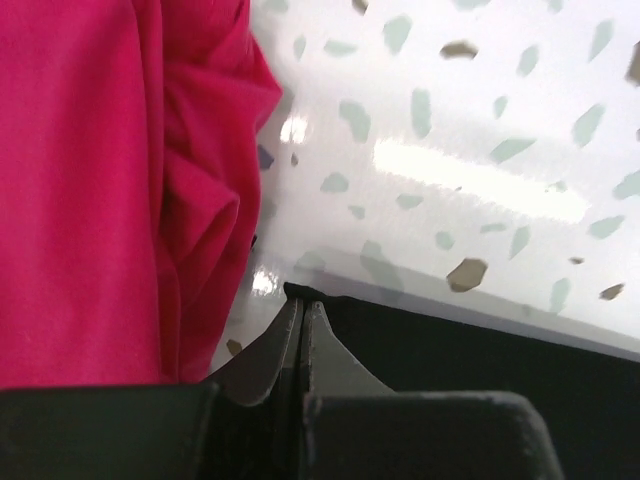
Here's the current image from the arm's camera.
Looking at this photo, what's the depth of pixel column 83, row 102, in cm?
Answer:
Somewhere near 10.6 centimetres.
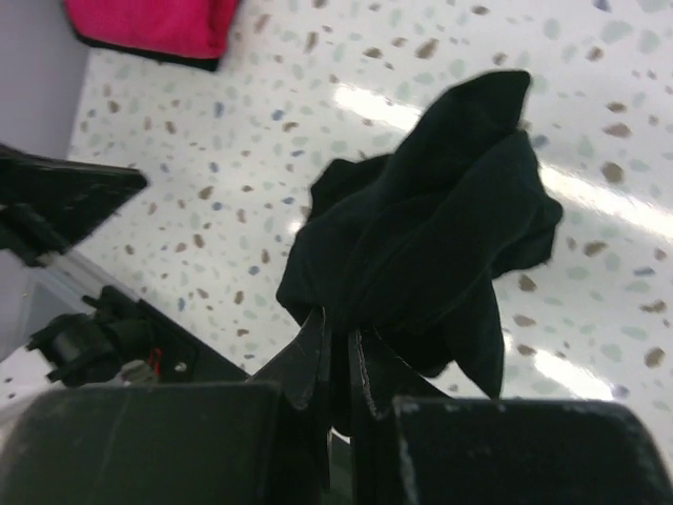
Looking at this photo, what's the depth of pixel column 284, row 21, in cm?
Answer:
Somewhere near 48.2 centimetres.
